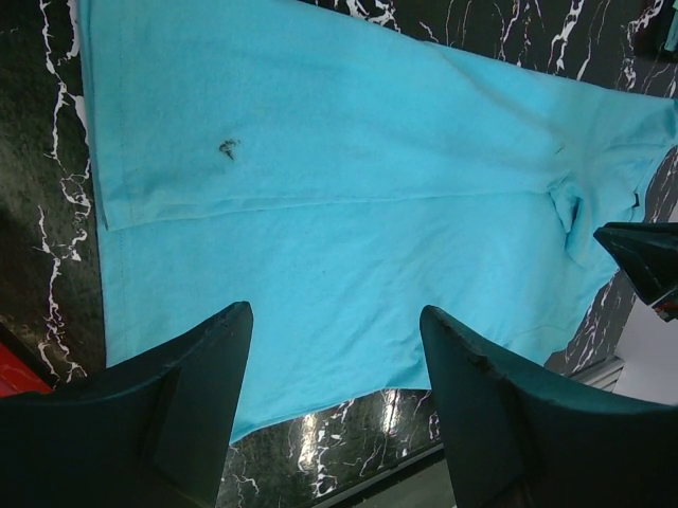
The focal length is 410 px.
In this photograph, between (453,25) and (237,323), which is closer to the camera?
(237,323)

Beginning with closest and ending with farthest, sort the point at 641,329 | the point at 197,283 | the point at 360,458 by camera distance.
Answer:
the point at 197,283, the point at 360,458, the point at 641,329

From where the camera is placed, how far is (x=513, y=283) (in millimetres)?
452

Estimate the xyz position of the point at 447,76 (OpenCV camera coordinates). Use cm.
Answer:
(7.8, -13.2, 29.9)

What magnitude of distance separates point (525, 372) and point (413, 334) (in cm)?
30.7

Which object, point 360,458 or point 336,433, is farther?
point 360,458

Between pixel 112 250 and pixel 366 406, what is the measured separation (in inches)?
10.89

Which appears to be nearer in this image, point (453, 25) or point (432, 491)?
point (453, 25)

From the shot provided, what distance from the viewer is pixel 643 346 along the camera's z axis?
2.441 feet

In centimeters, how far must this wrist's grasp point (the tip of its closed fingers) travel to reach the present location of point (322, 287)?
16.4

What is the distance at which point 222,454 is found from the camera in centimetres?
11.6

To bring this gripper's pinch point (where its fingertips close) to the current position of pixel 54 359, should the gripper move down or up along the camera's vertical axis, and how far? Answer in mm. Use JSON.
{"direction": "down", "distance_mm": 38}

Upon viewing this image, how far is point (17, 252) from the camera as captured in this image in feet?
0.668

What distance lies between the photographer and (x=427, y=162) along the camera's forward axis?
0.322m

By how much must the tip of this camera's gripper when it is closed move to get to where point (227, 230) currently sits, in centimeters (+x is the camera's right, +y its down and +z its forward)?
(-6.8, -3.7, 10.7)

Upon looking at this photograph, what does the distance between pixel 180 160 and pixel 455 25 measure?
8.34 inches

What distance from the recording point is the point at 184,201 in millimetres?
234

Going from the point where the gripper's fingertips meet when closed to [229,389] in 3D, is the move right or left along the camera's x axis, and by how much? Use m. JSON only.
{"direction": "left", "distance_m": 0.031}

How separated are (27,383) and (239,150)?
0.536ft

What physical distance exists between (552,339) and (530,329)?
0.216 feet

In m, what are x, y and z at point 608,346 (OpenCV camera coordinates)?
(0.458, 0.151, 0.698)

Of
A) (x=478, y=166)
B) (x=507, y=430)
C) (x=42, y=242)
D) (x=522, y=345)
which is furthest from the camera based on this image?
(x=522, y=345)

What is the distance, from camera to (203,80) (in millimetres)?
216

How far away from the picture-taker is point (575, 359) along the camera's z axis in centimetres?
64.3

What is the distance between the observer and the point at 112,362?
0.816 ft

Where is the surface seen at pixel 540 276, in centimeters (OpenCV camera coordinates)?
(23.3, 2.2, 47.9)

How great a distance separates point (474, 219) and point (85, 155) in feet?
1.004
